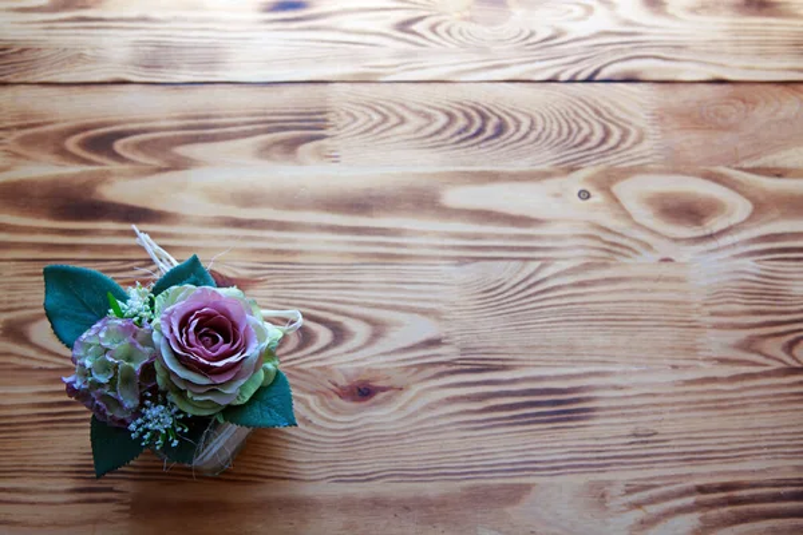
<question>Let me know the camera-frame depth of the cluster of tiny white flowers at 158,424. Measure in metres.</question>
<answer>0.520 metres</answer>
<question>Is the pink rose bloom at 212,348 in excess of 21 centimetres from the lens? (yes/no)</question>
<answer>Yes</answer>
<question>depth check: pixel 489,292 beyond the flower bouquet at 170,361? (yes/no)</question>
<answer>Yes</answer>
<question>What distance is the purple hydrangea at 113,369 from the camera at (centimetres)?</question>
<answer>50.7 centimetres</answer>
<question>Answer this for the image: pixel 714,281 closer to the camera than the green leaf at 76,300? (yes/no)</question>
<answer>No</answer>
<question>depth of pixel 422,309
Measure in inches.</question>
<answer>26.3 inches</answer>
